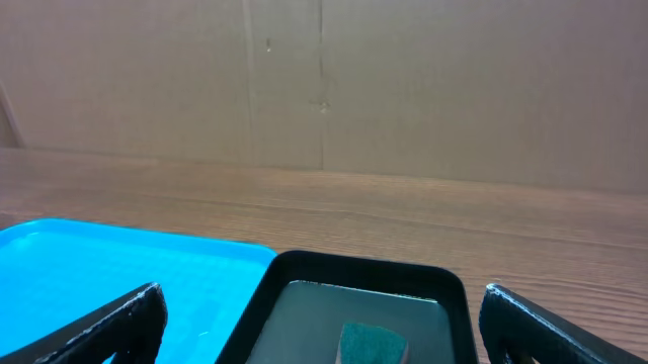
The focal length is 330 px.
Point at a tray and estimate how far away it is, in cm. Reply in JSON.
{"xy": [73, 262], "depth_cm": 40.7}
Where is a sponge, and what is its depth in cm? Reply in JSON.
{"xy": [372, 345], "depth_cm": 25.5}
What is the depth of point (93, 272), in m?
0.388
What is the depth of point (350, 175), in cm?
63.0
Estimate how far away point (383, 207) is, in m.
0.512
